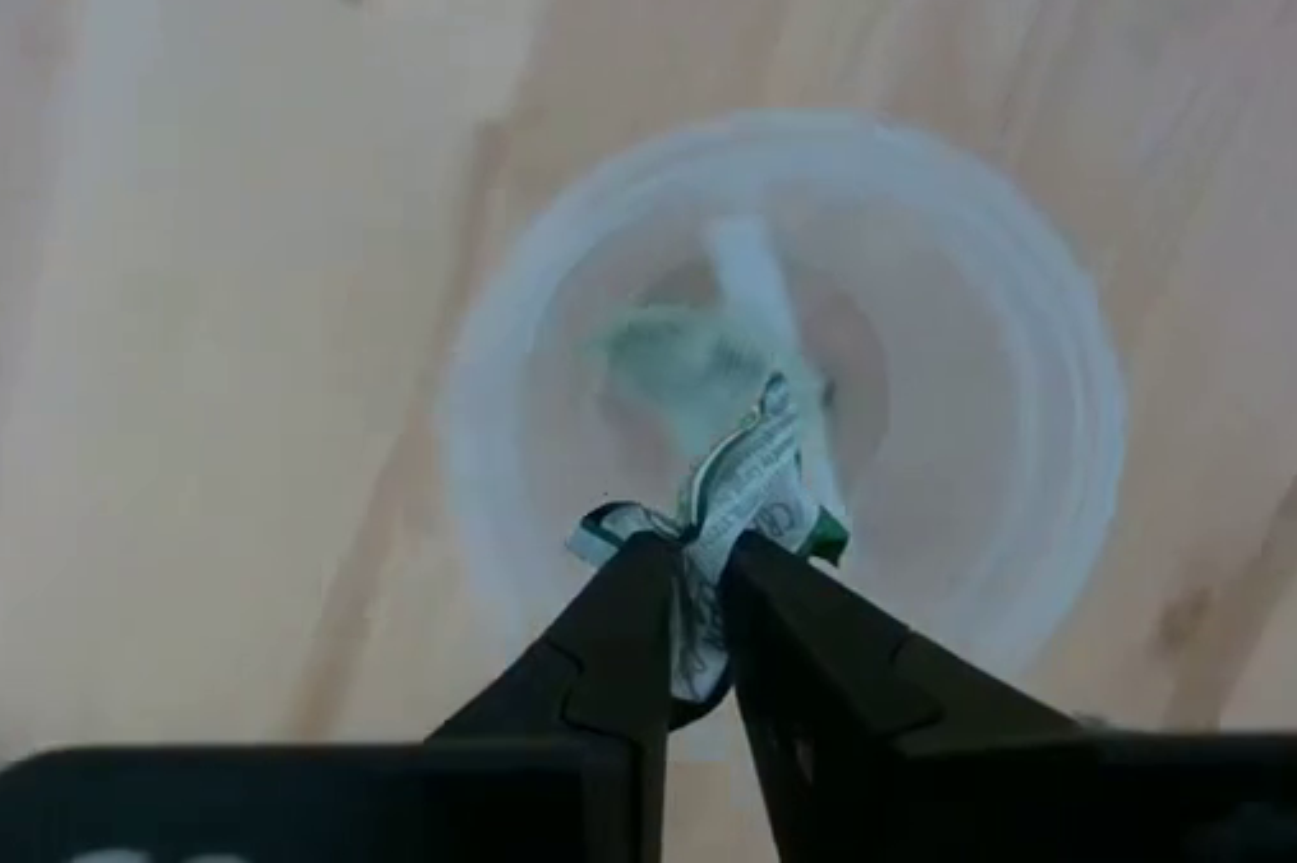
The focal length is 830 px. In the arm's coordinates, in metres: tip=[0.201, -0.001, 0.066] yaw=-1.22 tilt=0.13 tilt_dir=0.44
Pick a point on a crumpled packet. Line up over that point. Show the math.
Crumpled packet: at (741, 511)
Spot straight below the gripper: (665, 420)
Error right in the picture ≈ 0.007 m
Error up in the picture ≈ 0.007 m, after correcting for the viewing angle (in raw pixels, the point is below the landing spot)
Picture right, in the arm's axes = (cos(yaw), sin(yaw)) = (cos(-1.22), sin(-1.22)) = (0.344, -0.939)
Picture up, in the arm's axes = (-sin(yaw), cos(yaw)) = (0.939, 0.344)
Move = error right × picture right + error up × picture up = 0.007 × (0.344, -0.939) + 0.007 × (0.939, 0.344) = (0.009, -0.004) m
Target = tip + move = (0.201, -0.001) + (0.009, -0.004) = (0.210, -0.005) m
Length of the move = √(0.009² + (-0.004)²) = 0.010 m
Lined up already (within 0.02 m)? 0.010 < 0.02, so yes
